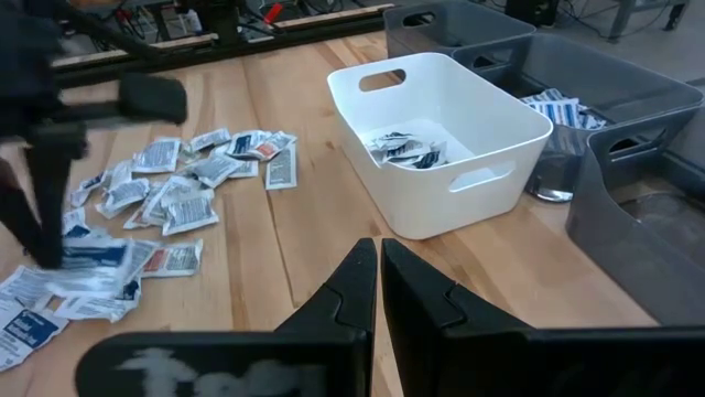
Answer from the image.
Checking: how far is the surface at (177, 174) from the surface at (522, 224) (cm)? Answer: 35.5 cm
At what distance from the camera does the surface at (248, 75) appear (cm)? Answer: 60.8 cm
What's the camera's distance to the surface at (94, 125) (cm)? Answer: 22.4 cm
Camera-to-surface at (50, 285) range (cm)? Answer: 28.8 cm
how about the surface at (621, 272), is it farther than 50 cm from the camera
Write 1 for yes and 0 for no. Answer: 0
